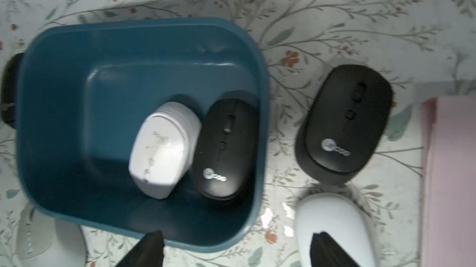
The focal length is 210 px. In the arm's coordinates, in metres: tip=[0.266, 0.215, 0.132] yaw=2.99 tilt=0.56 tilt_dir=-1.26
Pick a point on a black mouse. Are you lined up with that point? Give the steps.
Black mouse: at (343, 125)
Where the gripper would land: (261, 202)
Offset right in the picture: about 0.060 m
Offset up in the picture: about 0.052 m
Picture right, in the arm's axes = (cos(yaw), sin(yaw)) = (cos(2.99), sin(2.99)) = (-0.989, 0.151)
Picture up, in the arm's axes = (-sin(yaw), cos(yaw)) = (-0.151, -0.989)
Move = offset right * picture right + offset up * picture up = 0.060 * (-0.989, 0.151) + 0.052 * (-0.151, -0.989) = (-0.067, -0.042) m
Target = tip + move = (0.266, 0.215) + (-0.067, -0.042) = (0.199, 0.173) m
Distance to move = sqrt((-0.067)^2 + (-0.042)^2) = 0.079 m
Lined up (within 0.02 m)? 0.079 >= 0.02, so no
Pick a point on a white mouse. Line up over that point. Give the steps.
White mouse: at (51, 246)
Where the gripper would land: (261, 202)
Offset right in the picture: about -0.249 m
Offset up in the picture: about -0.079 m
Picture right, in the arm's axes = (cos(yaw), sin(yaw)) = (cos(2.99), sin(2.99)) = (-0.989, 0.151)
Picture up, in the arm's axes = (-sin(yaw), cos(yaw)) = (-0.151, -0.989)
Move = offset right * picture right + offset up * picture up = -0.249 * (-0.989, 0.151) + (-0.079) * (-0.151, -0.989) = (0.258, 0.041) m
Target = tip + move = (0.266, 0.215) + (0.258, 0.041) = (0.524, 0.256) m
Distance to move = sqrt(0.258^2 + 0.041^2) = 0.261 m
Already lined up (within 0.02 m)? 0.261 >= 0.02, so no
